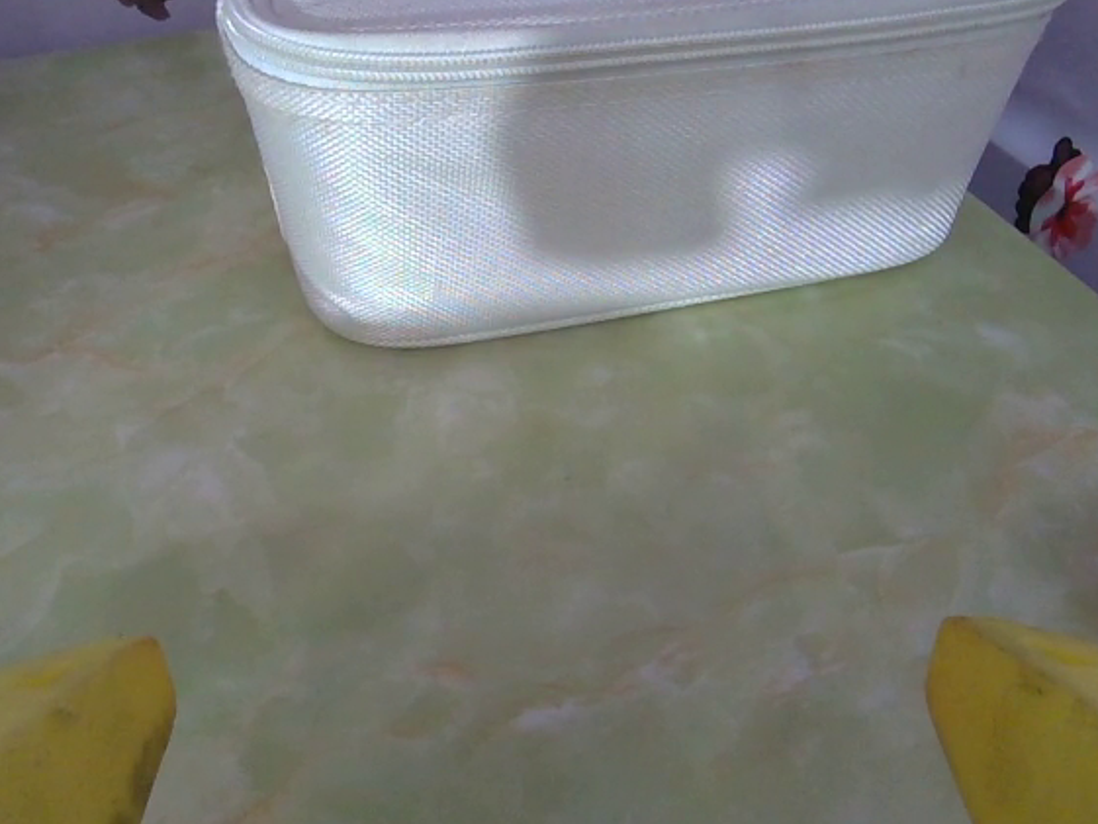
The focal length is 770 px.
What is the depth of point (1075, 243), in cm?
30.0
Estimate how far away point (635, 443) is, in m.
0.202
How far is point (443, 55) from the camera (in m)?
0.163
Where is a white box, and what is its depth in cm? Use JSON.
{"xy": [539, 112], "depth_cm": 17.5}
